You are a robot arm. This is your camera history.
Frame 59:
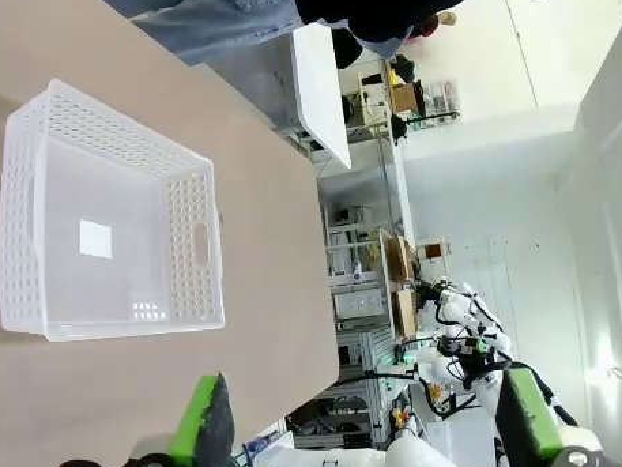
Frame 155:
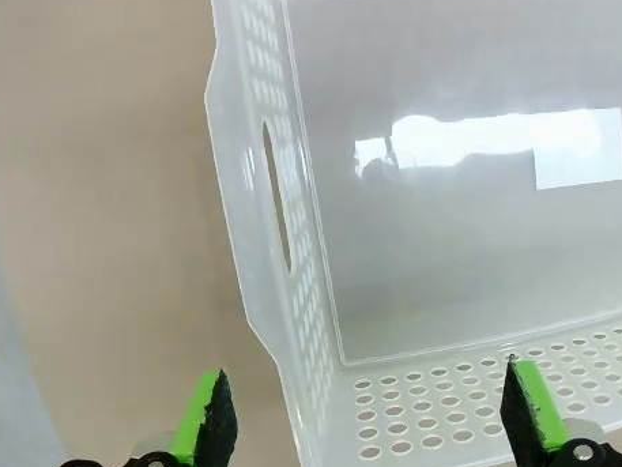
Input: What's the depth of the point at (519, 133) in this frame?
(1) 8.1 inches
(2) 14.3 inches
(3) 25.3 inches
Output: (1) 8.1 inches
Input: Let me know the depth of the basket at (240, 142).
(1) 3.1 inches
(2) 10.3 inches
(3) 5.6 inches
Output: (3) 5.6 inches
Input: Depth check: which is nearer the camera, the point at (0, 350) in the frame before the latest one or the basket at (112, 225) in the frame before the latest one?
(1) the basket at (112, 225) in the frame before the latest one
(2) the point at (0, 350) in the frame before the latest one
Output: (2) the point at (0, 350) in the frame before the latest one
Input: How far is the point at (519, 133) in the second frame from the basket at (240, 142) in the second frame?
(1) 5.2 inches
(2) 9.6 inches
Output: (1) 5.2 inches
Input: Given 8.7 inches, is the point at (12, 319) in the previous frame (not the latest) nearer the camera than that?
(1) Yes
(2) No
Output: (2) No
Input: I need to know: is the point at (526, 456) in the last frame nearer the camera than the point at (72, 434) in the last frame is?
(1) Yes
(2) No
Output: (1) Yes
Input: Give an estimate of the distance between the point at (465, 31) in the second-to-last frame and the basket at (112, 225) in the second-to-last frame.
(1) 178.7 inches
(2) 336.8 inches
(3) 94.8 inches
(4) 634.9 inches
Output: (1) 178.7 inches
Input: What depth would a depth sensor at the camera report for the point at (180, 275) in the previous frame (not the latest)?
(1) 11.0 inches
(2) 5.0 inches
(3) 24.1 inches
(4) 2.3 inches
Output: (3) 24.1 inches
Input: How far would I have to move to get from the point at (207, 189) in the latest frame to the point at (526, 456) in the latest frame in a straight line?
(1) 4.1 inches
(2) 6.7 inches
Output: (2) 6.7 inches
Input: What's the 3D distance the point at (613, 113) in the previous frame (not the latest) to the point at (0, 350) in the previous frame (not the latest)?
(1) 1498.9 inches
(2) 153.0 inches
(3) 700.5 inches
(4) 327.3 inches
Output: (2) 153.0 inches
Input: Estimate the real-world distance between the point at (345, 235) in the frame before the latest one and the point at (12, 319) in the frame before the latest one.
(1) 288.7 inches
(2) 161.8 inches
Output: (2) 161.8 inches
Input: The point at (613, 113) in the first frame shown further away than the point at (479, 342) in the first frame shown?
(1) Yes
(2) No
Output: (1) Yes
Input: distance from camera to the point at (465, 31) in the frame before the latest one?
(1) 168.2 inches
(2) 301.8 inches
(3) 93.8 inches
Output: (1) 168.2 inches
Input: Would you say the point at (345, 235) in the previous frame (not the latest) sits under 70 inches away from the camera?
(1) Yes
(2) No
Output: (2) No
